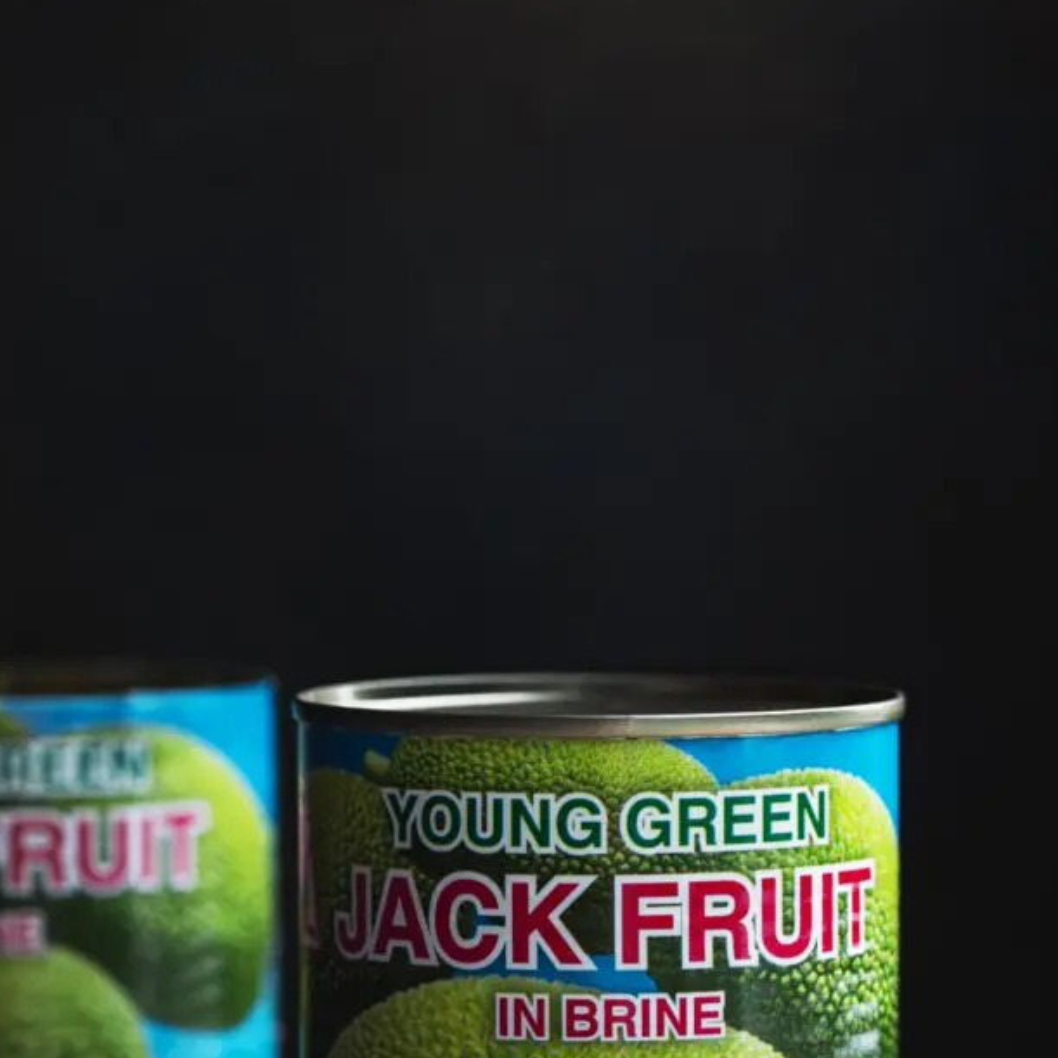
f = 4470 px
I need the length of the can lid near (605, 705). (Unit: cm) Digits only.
8.9
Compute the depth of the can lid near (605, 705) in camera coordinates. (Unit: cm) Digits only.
67.9
